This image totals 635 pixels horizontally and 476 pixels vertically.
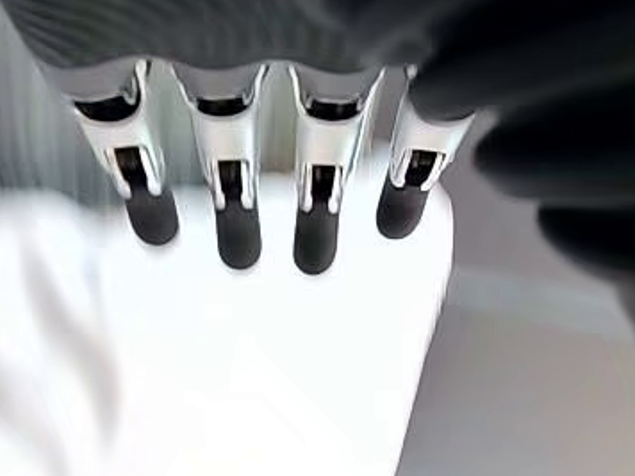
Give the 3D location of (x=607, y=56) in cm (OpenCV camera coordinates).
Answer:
(2.8, -1.7, 6.2)

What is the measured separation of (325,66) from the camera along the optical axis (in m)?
0.085

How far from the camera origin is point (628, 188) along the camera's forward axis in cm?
6.9

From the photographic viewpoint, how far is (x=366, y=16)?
7.1cm

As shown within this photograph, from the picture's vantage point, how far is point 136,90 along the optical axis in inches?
4.90

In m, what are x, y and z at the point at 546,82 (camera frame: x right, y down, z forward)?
(0.025, -0.016, 0.067)

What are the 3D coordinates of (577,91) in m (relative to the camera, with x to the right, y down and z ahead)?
(0.028, -0.015, 0.067)

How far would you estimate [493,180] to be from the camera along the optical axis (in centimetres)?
8.1

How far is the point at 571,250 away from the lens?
87 mm

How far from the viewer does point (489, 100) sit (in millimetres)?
73

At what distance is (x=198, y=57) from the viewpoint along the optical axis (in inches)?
3.39

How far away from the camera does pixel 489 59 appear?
6.9cm
